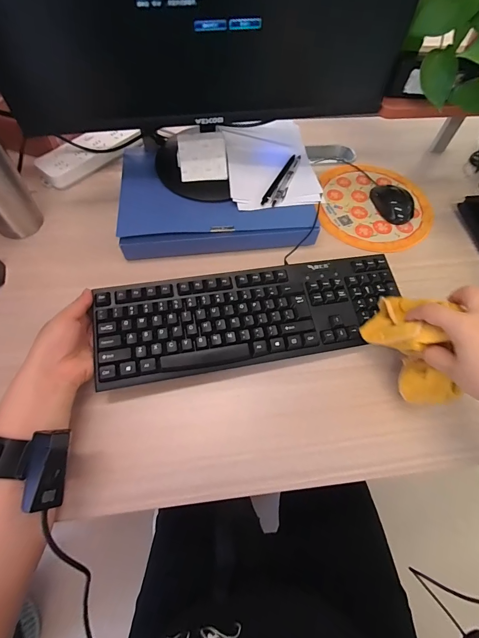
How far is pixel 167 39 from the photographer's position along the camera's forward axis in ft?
2.227

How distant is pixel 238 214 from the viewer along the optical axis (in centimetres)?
49.5

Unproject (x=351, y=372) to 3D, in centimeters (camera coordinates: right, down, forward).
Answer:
(15.4, 7.3, 42.4)

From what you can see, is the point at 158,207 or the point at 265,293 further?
the point at 158,207

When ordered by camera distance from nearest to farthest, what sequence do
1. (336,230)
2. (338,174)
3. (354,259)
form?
(354,259) → (336,230) → (338,174)

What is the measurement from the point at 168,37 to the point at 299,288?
0.667 metres

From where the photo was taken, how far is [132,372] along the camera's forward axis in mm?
374

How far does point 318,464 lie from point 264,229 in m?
0.344

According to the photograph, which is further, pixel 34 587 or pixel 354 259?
pixel 34 587

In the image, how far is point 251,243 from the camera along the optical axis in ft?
1.660

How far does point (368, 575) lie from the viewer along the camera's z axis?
0.505m

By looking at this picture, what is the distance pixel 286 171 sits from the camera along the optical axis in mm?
538

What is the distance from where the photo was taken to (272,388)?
1.327 ft

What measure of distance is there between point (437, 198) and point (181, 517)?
0.754 meters

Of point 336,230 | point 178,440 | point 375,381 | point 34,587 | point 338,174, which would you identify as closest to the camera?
point 178,440

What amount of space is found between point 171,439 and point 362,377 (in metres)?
0.265

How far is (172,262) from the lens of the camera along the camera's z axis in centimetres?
51.6

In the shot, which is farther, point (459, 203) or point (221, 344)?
point (459, 203)

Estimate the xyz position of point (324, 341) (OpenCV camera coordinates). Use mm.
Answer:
(116, 30, 421)

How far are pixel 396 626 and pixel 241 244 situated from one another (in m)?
0.631

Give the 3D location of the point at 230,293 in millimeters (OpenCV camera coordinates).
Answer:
(-12, -36, 429)

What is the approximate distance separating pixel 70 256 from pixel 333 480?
0.536 m

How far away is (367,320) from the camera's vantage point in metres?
0.425
